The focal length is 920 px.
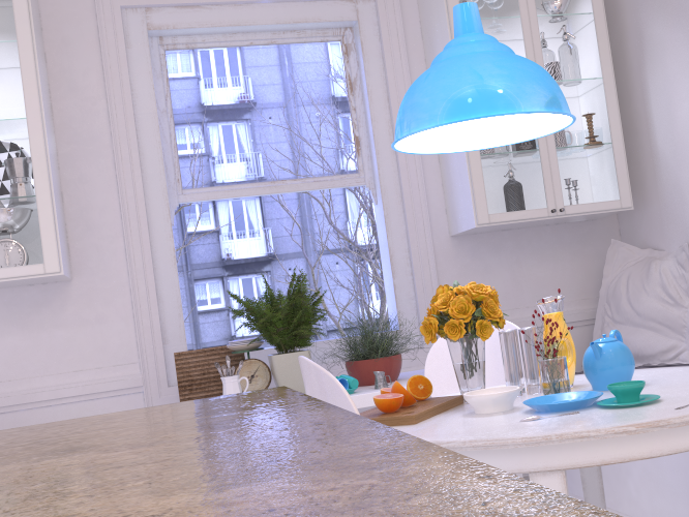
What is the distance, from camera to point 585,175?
14.2 ft

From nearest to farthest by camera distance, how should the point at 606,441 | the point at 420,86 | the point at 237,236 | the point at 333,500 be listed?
the point at 333,500 → the point at 606,441 → the point at 420,86 → the point at 237,236

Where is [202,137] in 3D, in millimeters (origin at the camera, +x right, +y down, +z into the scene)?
(-688, -591, 4531)

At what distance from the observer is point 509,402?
89.7 inches

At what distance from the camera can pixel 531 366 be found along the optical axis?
8.36ft

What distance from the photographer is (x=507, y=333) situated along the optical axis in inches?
101

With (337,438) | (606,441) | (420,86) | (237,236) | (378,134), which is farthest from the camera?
(237,236)

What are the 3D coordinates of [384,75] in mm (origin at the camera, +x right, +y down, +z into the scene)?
(202, -918, 4620)

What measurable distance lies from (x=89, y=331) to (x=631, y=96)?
2.83m

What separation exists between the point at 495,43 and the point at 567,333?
2.94 feet

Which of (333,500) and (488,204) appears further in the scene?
(488,204)

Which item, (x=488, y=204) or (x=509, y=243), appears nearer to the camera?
(x=488, y=204)

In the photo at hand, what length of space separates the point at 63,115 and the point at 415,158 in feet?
5.44

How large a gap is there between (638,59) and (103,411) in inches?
119

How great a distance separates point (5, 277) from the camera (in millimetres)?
3785

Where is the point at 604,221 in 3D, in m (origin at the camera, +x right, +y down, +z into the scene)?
(1.37, -0.19, 4.76)

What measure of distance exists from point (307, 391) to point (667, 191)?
9.07 ft

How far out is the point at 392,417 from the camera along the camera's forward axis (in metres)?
2.30

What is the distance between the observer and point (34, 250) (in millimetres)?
3813

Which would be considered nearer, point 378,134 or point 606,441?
point 606,441

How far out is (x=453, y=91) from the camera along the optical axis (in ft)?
8.44

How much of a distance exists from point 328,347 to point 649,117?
1916mm

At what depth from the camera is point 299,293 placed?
3.79 m
